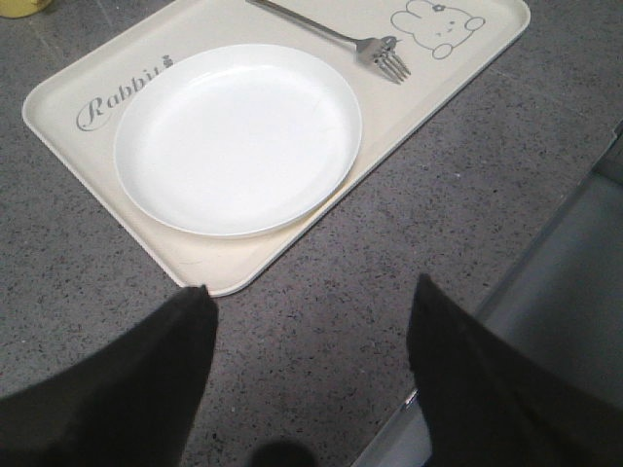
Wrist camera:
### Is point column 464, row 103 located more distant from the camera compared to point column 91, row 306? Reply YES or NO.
YES.

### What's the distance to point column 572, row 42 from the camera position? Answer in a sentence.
Looking through the camera, point column 572, row 42 is about 0.406 meters away.

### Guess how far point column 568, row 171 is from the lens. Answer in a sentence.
The z-distance from the camera to point column 568, row 171 is 0.339 meters.

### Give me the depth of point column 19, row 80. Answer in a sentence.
In camera coordinates, point column 19, row 80 has a depth of 0.434 meters.

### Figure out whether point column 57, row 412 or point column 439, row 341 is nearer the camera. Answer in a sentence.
Of point column 439, row 341 and point column 57, row 412, the camera is closer to point column 57, row 412.

